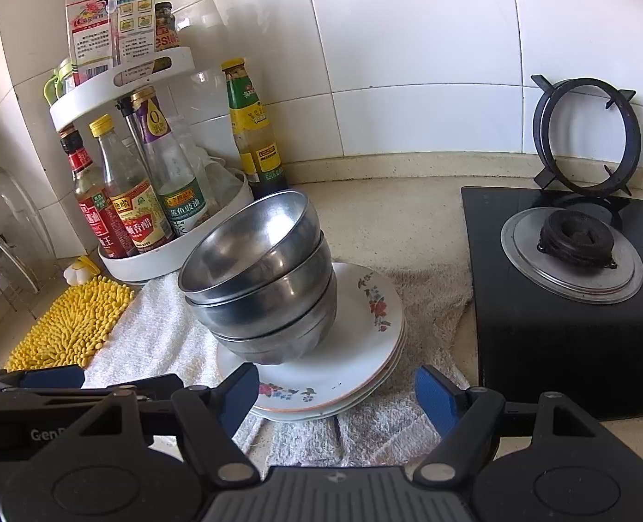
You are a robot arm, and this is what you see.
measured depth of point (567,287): 11.3 inches
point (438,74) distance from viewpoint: 18.4 inches
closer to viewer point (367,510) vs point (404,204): point (367,510)
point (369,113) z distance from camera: 21.2 inches
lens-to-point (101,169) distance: 15.6 inches
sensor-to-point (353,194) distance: 21.9 inches
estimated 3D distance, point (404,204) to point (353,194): 3.7 inches
